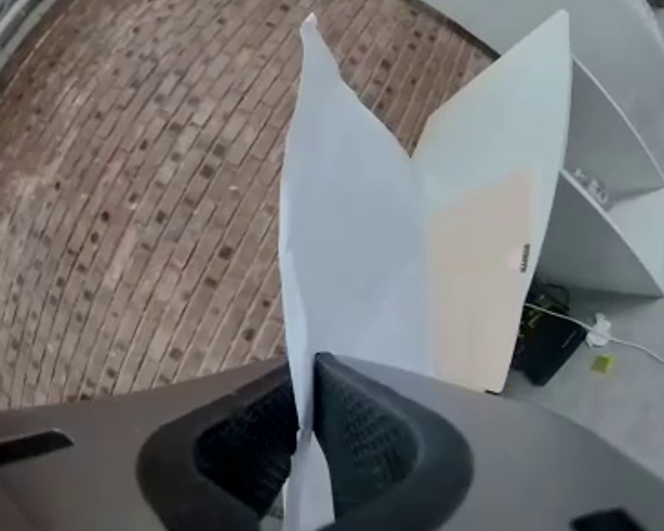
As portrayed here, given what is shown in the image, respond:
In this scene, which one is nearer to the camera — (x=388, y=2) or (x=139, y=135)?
(x=139, y=135)

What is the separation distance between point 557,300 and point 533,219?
856 millimetres

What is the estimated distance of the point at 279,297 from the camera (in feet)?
2.89

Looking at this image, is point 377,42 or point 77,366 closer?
point 77,366

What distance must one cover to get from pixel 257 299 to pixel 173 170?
51.2 centimetres

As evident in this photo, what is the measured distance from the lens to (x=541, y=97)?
379mm

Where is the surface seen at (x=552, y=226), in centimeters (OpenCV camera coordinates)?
(56.1, -8.1, 60.0)

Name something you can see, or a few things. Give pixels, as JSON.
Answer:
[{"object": "sheet", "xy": [352, 240]}]

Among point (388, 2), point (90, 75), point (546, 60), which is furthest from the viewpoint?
point (388, 2)

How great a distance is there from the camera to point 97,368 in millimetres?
765

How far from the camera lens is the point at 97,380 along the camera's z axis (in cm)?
76.7

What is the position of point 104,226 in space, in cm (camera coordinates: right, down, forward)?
(-76.1, -10.7, 74.8)

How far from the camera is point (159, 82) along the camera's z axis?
75.2 cm

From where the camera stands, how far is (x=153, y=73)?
744 mm

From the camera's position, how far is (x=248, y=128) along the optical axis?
2.731 feet

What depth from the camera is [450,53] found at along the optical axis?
993 millimetres

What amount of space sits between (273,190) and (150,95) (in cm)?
59.3

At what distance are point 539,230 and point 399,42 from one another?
1097 millimetres
